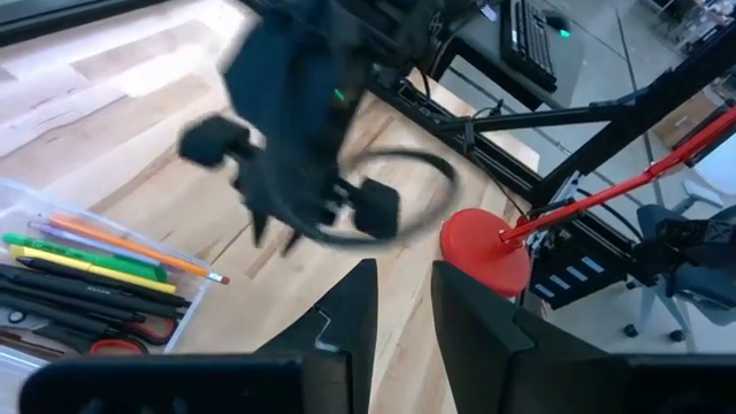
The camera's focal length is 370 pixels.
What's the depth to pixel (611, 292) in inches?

Depth: 85.7 in.

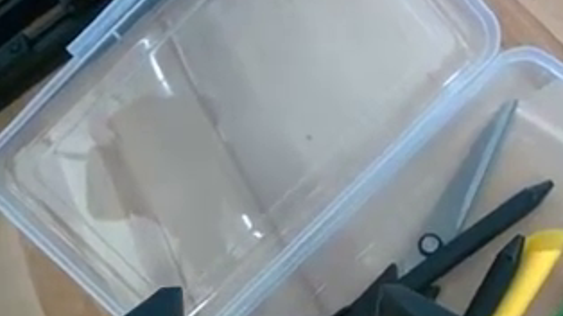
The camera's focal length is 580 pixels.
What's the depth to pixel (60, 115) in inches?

Depth: 15.1 in.

